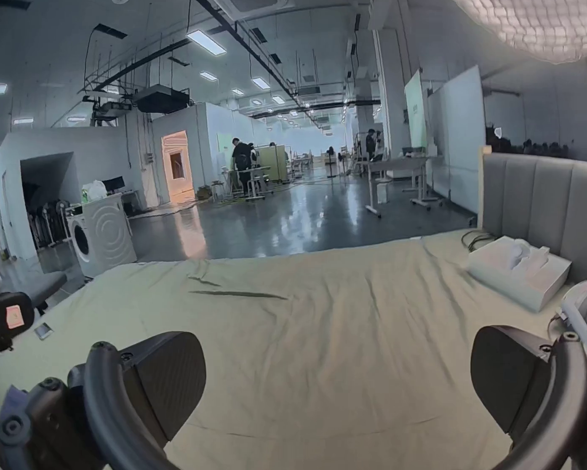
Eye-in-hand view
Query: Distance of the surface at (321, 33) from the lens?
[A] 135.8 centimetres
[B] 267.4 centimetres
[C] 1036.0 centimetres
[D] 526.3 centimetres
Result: D
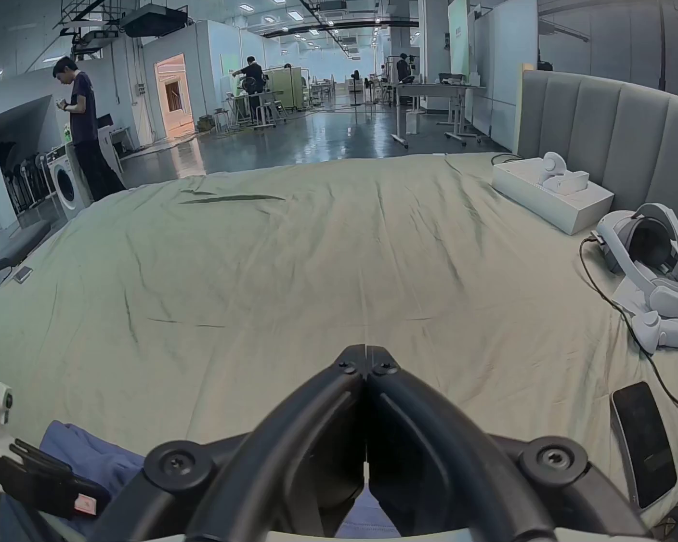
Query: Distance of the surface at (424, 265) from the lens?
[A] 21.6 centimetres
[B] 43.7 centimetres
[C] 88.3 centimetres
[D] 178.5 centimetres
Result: B
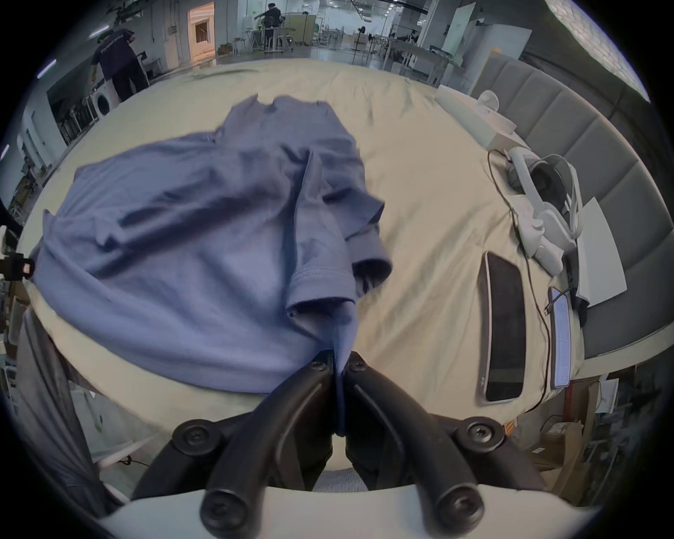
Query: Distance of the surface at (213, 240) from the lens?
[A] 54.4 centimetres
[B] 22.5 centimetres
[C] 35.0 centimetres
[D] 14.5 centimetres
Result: D
